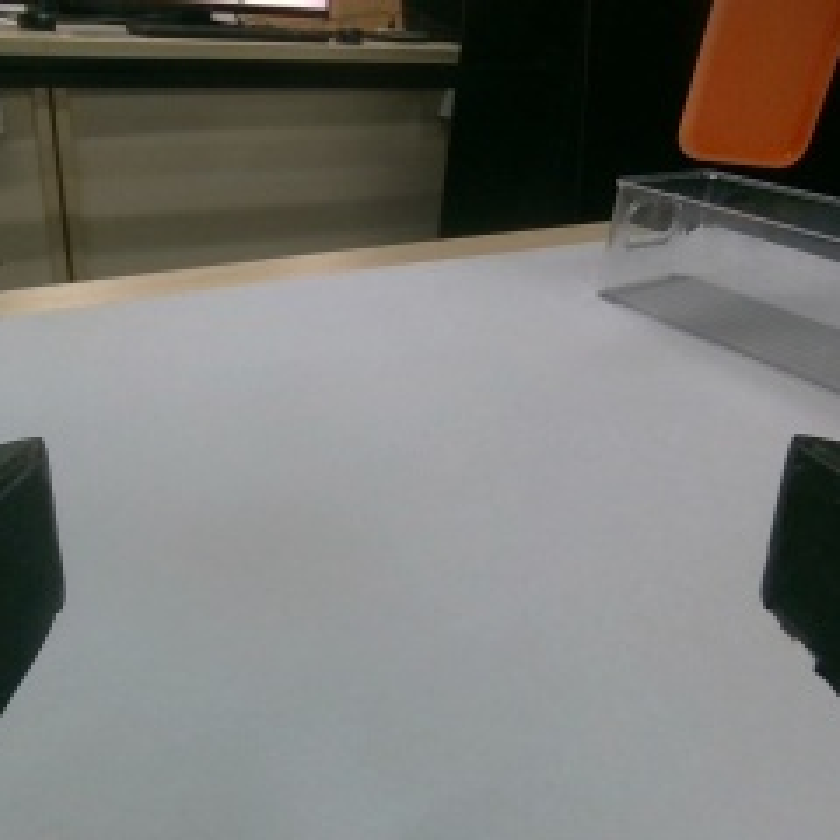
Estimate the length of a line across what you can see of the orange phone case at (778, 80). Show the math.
Actual size: about 6.5 cm
Edge pixels: (698, 59), (823, 92)
Size in the image = sqrt((823 - 698)^2 + (92 - 59)^2) = 129 px
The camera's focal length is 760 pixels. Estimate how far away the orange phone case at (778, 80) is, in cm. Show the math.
Depth = focal length * actual size / size in the image = 760 * 6.5 / 129 = 38.3 cm
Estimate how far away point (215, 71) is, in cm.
138.2
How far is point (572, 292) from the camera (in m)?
0.49
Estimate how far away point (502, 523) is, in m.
0.26
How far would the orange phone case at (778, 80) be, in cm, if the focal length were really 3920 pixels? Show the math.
Depth = focal length * actual size / size in the image = 3920 * 6.5 / 129 = 197.5 cm
